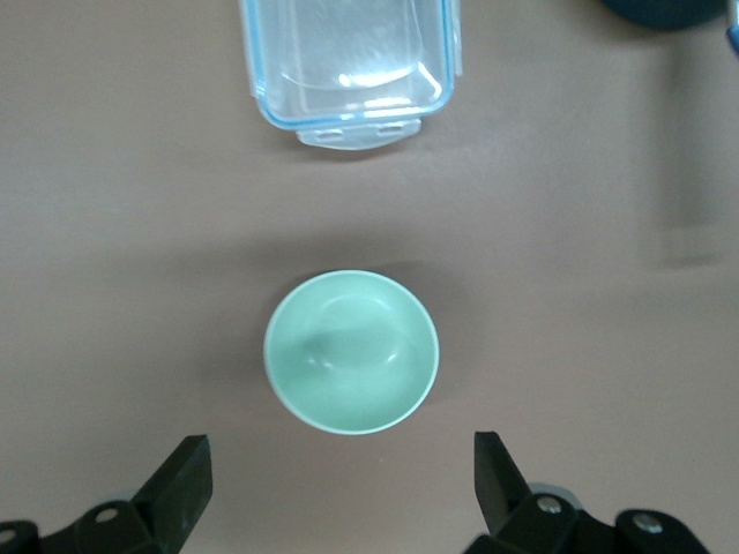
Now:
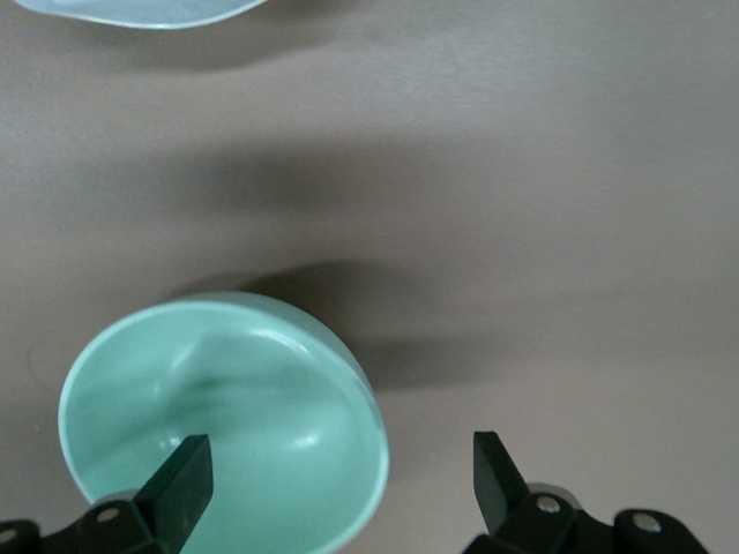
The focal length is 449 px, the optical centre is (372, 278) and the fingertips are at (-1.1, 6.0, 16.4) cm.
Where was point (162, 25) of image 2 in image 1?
[329, 146]
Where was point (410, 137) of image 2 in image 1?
[445, 197]
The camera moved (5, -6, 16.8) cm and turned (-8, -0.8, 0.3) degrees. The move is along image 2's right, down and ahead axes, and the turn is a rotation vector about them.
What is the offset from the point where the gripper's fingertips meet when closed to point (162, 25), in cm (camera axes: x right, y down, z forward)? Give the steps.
Match in image 1: (329, 146)
Lens distortion: small
Corrected for the turn = (329, 146) rotated by (8, 0.8, -0.3) degrees = (332, 75)
Parallax in x = 332 − 162 = 170 px
Pixels from centre = 332 − 372 = -40 px
Depth = (focal length × move right − pixels from centre × move ahead) / parallax = (449 × 5 − (-40) × 16.8) / 170 = (2245 − (-672)) / 170 = 2917 / 170 = 17.2 cm
Right of the camera ≈ -8.1 cm
Down from the camera ≈ -9.9 cm
Offset = (right, down, depth) − fingertips = (-8.1, -9.9, 17.2) − (-1.1, 6.0, 16.4) = (-7.0, -15.9, 0.8) cm
If I closed now, would that point be between the fingertips? no
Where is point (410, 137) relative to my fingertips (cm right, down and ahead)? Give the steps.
Match in image 1: (445, 197)
Lens distortion: small
Corrected for the turn = (445, 197) rotated by (8, 0.8, -0.3) degrees = (454, 129)
Parallax in x = 454 − 410 = 44 px
Pixels from centre = 454 − 372 = 82 px
Depth = (focal length × move right − pixels from centre × move ahead) / parallax = (449 × 5 − 82 × 16.8) / 44 = (2245 − 1377.6) / 44 = 867.4 / 44 = 19.7 cm
Right of the camera = (x − centre x) × depth / focal length = (410 − 372) × 19.7 / 449 = 1.7 cm
Down from the camera = (y − centre y) × depth / focal length = (137 − 278) × 19.7 / 449 = -6.2 cm
Offset = (right, down, depth) − fingertips = (1.7, -6.2, 19.7) − (-1.1, 6.0, 16.4) = (2.8, -12.2, 3.3) cm
If I closed now, would that point be between the fingertips? no
